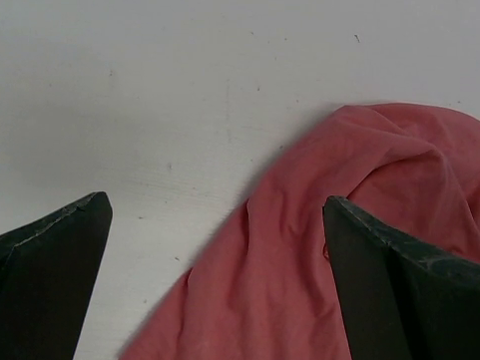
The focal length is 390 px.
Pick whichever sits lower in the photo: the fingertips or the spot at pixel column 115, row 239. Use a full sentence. In the photo, the spot at pixel column 115, row 239 appears lower than the fingertips.
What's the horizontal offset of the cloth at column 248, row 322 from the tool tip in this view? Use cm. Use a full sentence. Relative to the jaws, the side-to-side position of the cloth at column 248, row 322 is 2.1 cm to the right.
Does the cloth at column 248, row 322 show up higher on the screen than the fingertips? No.
